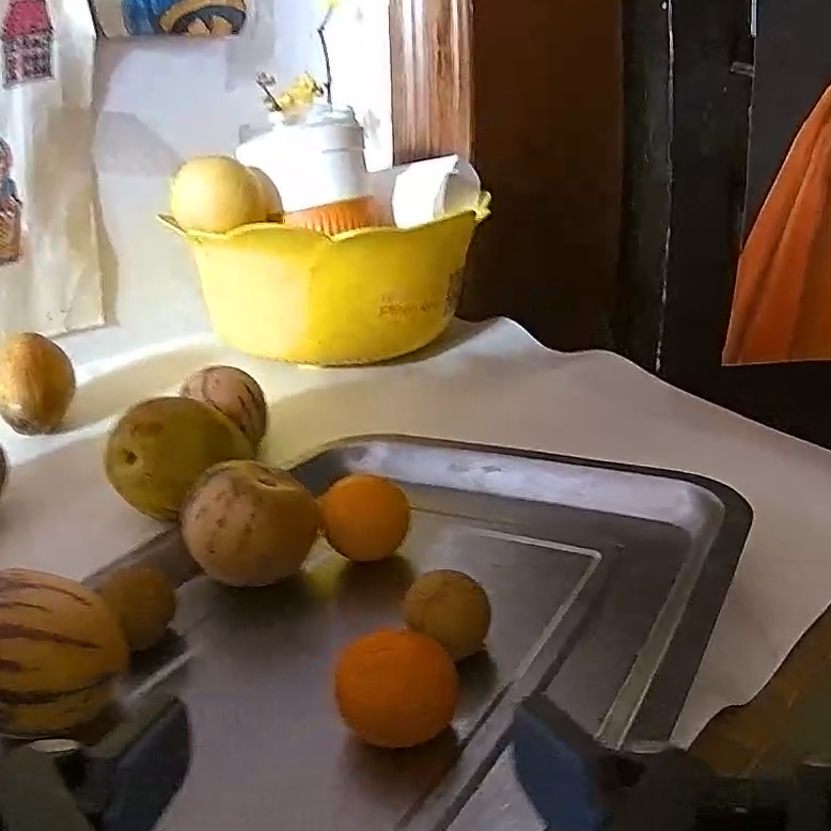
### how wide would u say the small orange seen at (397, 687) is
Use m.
0.032

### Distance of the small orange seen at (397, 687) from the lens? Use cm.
19.8

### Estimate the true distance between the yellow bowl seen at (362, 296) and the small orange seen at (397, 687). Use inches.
11.9

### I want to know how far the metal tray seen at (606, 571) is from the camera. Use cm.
26.9

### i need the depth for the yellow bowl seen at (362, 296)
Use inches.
17.6

